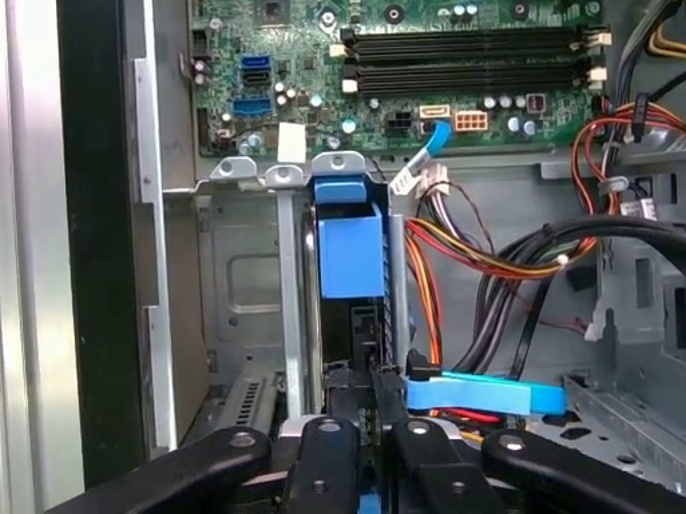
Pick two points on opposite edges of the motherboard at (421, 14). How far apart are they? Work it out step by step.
True span ≈ 24.4 cm
Opposite edges: (193, 14), (601, 14)
Span in pixels = 601 - 193 = 408 px
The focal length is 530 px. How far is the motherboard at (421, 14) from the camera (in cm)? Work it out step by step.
Distance from the camera = focal length · true span / span in pixels = 530 · 24.4 / 408 = 31.7 cm
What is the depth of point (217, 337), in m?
0.327
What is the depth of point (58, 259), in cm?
33.3
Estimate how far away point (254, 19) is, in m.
0.313
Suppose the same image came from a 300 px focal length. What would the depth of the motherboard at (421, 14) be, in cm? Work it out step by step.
Distance from the camera = focal length · true span / span in pixels = 300 · 24.4 / 408 = 17.9 cm
